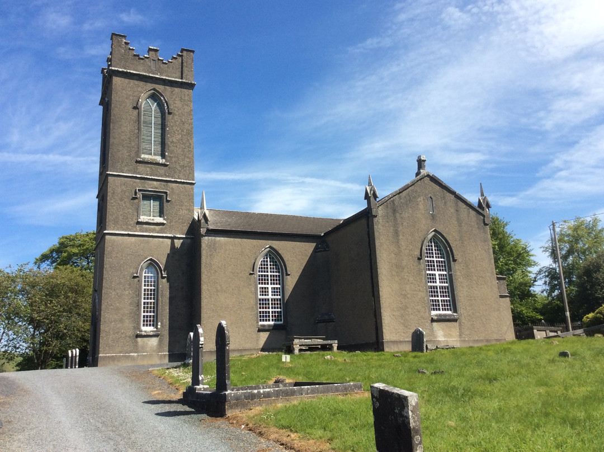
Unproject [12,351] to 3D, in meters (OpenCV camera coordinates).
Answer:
(-23.59, 10.17, 40.06)

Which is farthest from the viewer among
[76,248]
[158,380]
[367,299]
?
[76,248]

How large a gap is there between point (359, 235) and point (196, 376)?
1534 centimetres

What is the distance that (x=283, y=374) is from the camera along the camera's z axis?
1670 centimetres

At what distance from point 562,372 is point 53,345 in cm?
3896

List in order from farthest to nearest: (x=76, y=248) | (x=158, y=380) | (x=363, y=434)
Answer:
(x=76, y=248), (x=158, y=380), (x=363, y=434)

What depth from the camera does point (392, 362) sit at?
59.8ft

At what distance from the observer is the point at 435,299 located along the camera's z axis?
27.1 metres

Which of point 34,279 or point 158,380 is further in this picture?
point 34,279

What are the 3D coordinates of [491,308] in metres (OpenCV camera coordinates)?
(10.88, 4.74, 28.31)

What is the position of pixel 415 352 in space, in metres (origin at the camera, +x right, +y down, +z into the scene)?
(5.02, 5.57, 21.73)

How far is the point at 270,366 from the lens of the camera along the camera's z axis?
18531 mm

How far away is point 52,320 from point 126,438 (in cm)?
3445

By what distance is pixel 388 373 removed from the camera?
14.9 metres

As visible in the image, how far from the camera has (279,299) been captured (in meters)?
29.1

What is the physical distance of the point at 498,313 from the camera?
28.5 m

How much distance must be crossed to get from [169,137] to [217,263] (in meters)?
9.07

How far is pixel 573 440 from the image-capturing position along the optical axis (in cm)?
735

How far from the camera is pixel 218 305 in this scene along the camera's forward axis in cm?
2720

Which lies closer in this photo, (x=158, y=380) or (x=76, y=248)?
(x=158, y=380)

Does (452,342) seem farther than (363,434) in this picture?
Yes

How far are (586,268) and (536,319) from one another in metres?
8.20

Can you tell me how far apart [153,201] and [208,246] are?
4.75 meters
